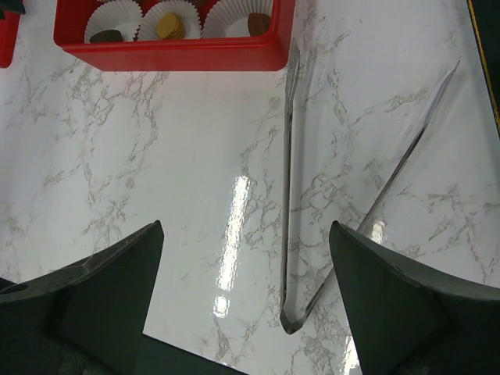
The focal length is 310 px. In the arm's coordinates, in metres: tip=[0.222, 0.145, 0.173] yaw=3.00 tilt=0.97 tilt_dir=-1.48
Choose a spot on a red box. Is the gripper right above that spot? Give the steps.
Red box: pixel (264, 52)
Spot straight below the gripper: (297, 220)
Gap right in the image ≈ -0.020 m
Gap up in the image ≈ 0.153 m
Image right, in the arm's axes = (cos(yaw), sin(yaw)) = (cos(3.00), sin(3.00)) = (-0.990, 0.141)
Image up, in the arm's axes = (-sin(yaw), cos(yaw)) = (-0.141, -0.990)
Move = gap right * image right + gap up * image up = -0.020 * (-0.990, 0.141) + 0.153 * (-0.141, -0.990) = (-0.002, -0.154) m
Target = tip + move = (0.222, 0.145) + (-0.002, -0.154) = (0.220, -0.009) m
Distance to move = sqrt((-0.002)^2 + (-0.154)^2) = 0.154 m
Lined up (within 0.02 m)? 0.154 >= 0.02, so no
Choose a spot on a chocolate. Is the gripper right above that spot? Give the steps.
Chocolate: pixel (108, 35)
Spot straight below the gripper: (297, 220)
Gap right in the image ≈ -0.212 m
Gap up in the image ≈ 0.214 m
Image right, in the arm's axes = (cos(yaw), sin(yaw)) = (cos(3.00), sin(3.00)) = (-0.990, 0.141)
Image up, in the arm's axes = (-sin(yaw), cos(yaw)) = (-0.141, -0.990)
Move = gap right * image right + gap up * image up = -0.212 * (-0.990, 0.141) + 0.214 * (-0.141, -0.990) = (0.180, -0.242) m
Target = tip + move = (0.222, 0.145) + (0.180, -0.242) = (0.402, -0.097) m
Distance to move = sqrt(0.180^2 + (-0.242)^2) = 0.302 m
Lined up (within 0.02 m)? 0.302 >= 0.02, so no
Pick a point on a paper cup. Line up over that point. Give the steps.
Paper cup: pixel (117, 15)
Spot straight below the gripper: (297, 220)
Gap right in the image ≈ -0.207 m
Gap up in the image ≈ 0.243 m
Image right, in the arm's axes = (cos(yaw), sin(yaw)) = (cos(3.00), sin(3.00)) = (-0.990, 0.141)
Image up, in the arm's axes = (-sin(yaw), cos(yaw)) = (-0.141, -0.990)
Move = gap right * image right + gap up * image up = -0.207 * (-0.990, 0.141) + 0.243 * (-0.141, -0.990) = (0.171, -0.270) m
Target = tip + move = (0.222, 0.145) + (0.171, -0.270) = (0.393, -0.125) m
Distance to move = sqrt(0.171^2 + (-0.270)^2) = 0.320 m
Lined up already (within 0.02 m)? 0.320 >= 0.02, so no
